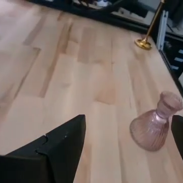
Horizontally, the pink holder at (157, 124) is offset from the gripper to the right.
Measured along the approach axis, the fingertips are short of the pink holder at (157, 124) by 5 in.
